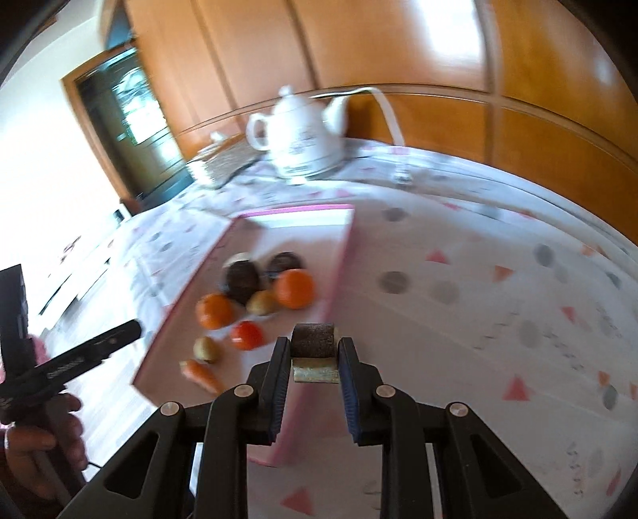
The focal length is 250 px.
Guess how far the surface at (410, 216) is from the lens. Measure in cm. 30.2
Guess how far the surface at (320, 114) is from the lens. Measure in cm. 37.8
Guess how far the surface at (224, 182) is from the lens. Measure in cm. 59.5
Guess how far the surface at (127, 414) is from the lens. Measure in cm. 22.4
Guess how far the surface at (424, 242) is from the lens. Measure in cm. 26.9
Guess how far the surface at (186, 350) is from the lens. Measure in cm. 24.7
